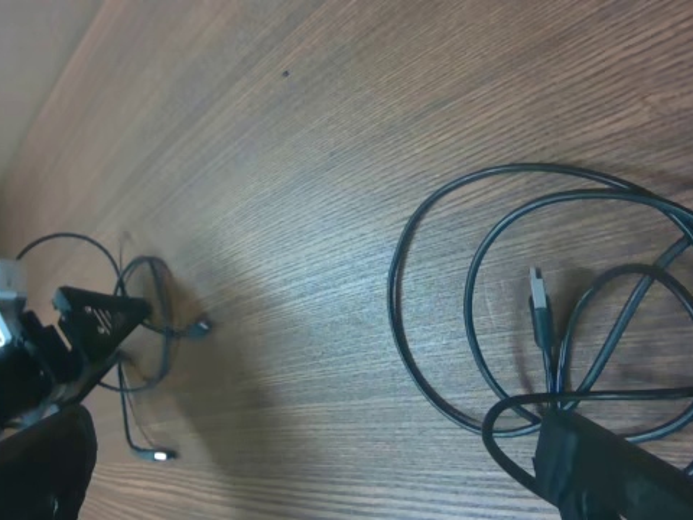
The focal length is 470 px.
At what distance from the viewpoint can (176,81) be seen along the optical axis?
0.40 meters

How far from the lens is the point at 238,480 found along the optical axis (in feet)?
1.09

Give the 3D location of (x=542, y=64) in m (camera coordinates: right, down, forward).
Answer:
(0.082, -0.082, 0.199)

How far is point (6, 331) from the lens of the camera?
0.34 meters

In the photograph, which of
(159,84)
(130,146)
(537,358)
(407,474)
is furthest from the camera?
(130,146)

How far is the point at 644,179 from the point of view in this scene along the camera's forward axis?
6.89 inches

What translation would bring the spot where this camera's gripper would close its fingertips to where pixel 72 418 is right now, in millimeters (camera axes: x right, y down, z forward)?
(-46, -5, -11)

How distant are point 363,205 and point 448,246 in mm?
58

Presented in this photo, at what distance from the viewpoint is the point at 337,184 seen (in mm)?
274

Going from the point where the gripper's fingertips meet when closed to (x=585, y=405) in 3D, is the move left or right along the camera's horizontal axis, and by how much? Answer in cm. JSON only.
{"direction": "right", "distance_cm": 9.8}

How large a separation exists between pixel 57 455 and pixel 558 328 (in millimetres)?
179

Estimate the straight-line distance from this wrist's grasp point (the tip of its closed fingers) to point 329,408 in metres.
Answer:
0.19

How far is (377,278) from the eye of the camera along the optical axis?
25.4cm

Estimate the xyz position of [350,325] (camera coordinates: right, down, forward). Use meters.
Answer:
(0.002, 0.037, 0.266)

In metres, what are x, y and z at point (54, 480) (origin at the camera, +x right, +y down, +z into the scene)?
(-0.050, 0.038, 0.077)

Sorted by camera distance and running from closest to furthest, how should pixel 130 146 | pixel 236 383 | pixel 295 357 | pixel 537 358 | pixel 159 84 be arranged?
pixel 537 358 → pixel 295 357 → pixel 236 383 → pixel 159 84 → pixel 130 146

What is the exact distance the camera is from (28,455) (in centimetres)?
7.1

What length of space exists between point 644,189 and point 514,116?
0.202 ft

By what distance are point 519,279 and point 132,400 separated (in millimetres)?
398

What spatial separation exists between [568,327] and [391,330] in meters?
0.09

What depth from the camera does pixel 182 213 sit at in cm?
38.9

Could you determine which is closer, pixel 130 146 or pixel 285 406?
pixel 285 406

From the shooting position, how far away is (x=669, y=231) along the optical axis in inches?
6.69

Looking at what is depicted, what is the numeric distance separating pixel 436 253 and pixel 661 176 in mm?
95

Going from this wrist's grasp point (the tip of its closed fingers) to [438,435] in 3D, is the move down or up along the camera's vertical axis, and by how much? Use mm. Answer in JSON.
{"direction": "down", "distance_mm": 51}

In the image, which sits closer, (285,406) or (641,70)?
(641,70)

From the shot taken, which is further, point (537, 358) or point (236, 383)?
point (236, 383)
